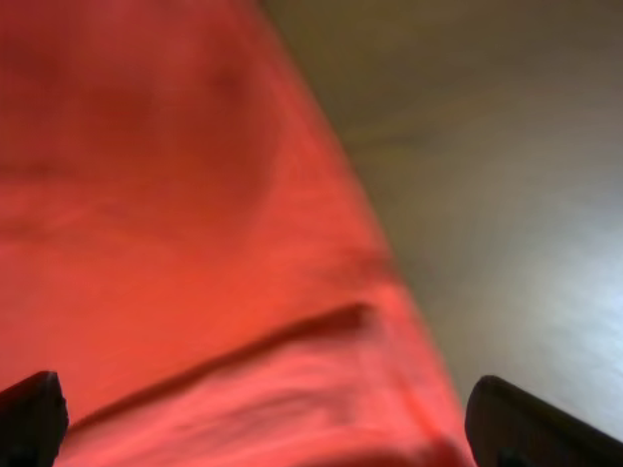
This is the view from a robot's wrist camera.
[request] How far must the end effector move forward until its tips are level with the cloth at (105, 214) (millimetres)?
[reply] 135 mm
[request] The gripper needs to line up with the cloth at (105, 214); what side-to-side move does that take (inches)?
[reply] 3.3 in to the left
